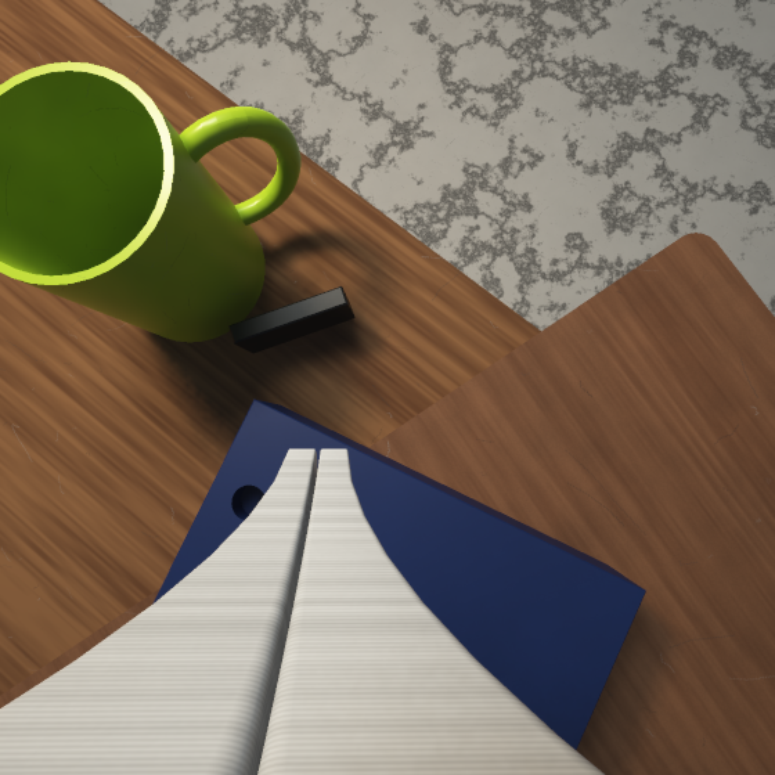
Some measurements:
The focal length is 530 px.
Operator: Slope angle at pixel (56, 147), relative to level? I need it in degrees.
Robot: 90
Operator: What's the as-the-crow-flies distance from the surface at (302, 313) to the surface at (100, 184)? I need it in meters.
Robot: 0.102
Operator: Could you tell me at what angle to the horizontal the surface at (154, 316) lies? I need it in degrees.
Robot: 90
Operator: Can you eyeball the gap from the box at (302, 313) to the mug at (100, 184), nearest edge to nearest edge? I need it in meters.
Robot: 0.009
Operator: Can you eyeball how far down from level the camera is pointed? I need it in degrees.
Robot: 84
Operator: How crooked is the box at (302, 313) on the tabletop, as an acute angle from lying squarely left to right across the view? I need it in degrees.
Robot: 19
